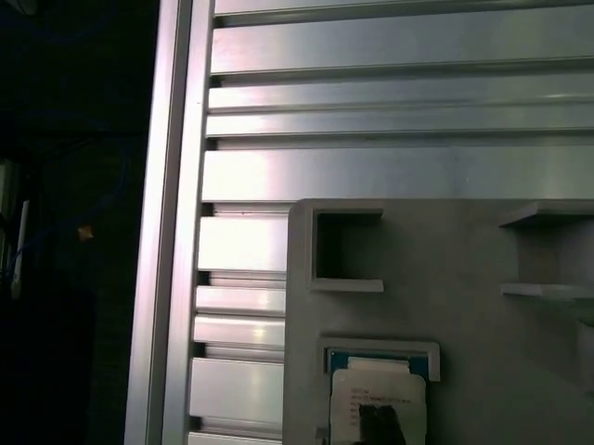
Query: Quick one: depth of the cpu near [377, 393]?
Result: Around 17.1 centimeters.
Query: Which one is more in the foreground, the surface at [353, 260] or the surface at [85, 276]?
Result: the surface at [353, 260]
Query: What's the camera's distance to the surface at [271, 138]?
Result: Estimated at 21.2 centimeters.
Query: How do the surface at [324, 211] and the surface at [212, 249] compare, which is closer to the camera?
Result: Pretty sure it's the surface at [324, 211].
Query: Kindly provide the distance between the cpu near [377, 393] and the surface at [212, 249].
Result: 11.3 centimeters or so.
